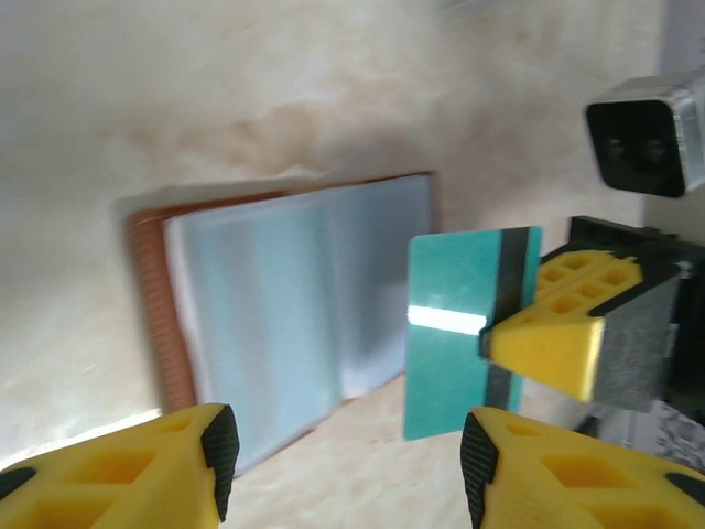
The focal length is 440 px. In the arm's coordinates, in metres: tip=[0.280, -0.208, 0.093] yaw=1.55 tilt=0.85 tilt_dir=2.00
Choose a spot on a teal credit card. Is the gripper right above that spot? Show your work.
Teal credit card: pixel (474, 278)
Spot straight below the gripper: (190, 351)
Offset right in the image ≈ 0.083 m
Offset up in the image ≈ 0.023 m
Image right, in the arm's axes = (cos(yaw), sin(yaw)) = (cos(1.55), sin(1.55)) = (0.021, 1.000)
Image up, in the arm's axes = (-sin(yaw), cos(yaw)) = (-1.000, 0.021)
Move = offset right × image right + offset up × image up = 0.083 × (0.021, 1.000) + 0.023 × (-1.000, 0.021) = (-0.021, 0.083) m
Target = tip + move = (0.280, -0.208) + (-0.021, 0.083) = (0.259, -0.125) m
Length of the move = √((-0.021)² + 0.083²) = 0.086 m
Lined up (within 0.02 m)? 0.086 ≥ 0.02, so no
